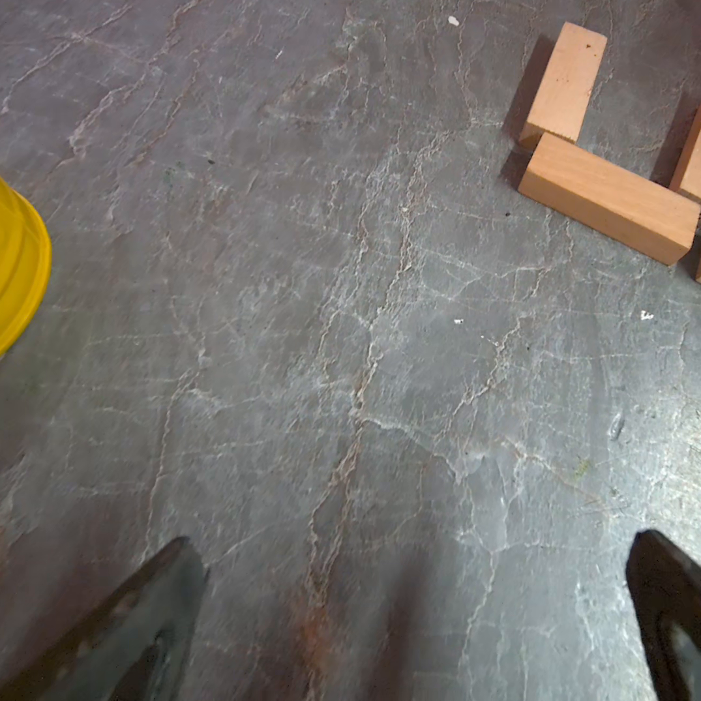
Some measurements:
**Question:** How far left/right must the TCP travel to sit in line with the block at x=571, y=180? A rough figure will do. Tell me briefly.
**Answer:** 7 cm right.

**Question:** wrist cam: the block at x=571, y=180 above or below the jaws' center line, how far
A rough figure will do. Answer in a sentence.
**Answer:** Moving 5 cm up aligns it.

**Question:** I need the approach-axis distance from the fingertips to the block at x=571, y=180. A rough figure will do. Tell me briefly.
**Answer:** Close to 13 cm.

